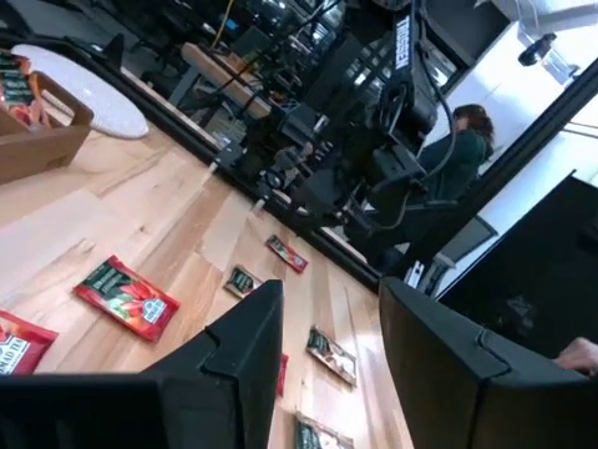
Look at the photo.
Camera-to-spot at (241, 420) range? Answer in metres.
0.06 metres.
Please report the distance between the lens and the spot at (586, 201). Answer in metres.
2.18 metres.
Please report the distance between the lens and the spot at (571, 221). Answer in metres.
2.14 metres.
Tell me the distance between the spot at (241, 420) and the spot at (207, 289). Answer in metres.
0.38 metres.
Guess how far the spot at (528, 38) is from the lens. Answer in metres.
3.35 metres.
Could you work out the distance between the spot at (484, 72) and the spot at (571, 221)? Answer in metres.
1.92 metres.
What is the depth value of the spot at (553, 54)? Answer in metres.
3.32 metres.
